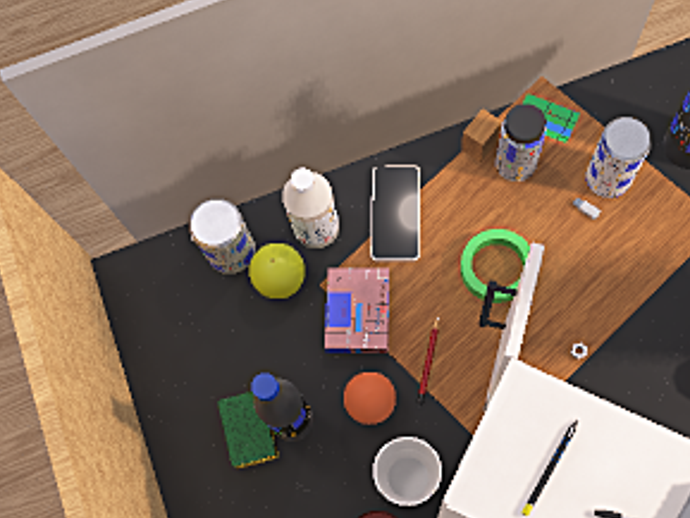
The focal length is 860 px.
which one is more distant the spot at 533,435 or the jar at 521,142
the jar at 521,142
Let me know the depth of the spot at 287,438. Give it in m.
approx. 1.16m
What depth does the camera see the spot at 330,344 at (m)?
approx. 1.21m
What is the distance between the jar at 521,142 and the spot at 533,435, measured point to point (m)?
approx. 0.48m
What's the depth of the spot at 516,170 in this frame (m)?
approx. 1.26m
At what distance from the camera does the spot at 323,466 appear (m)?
approx. 1.18m
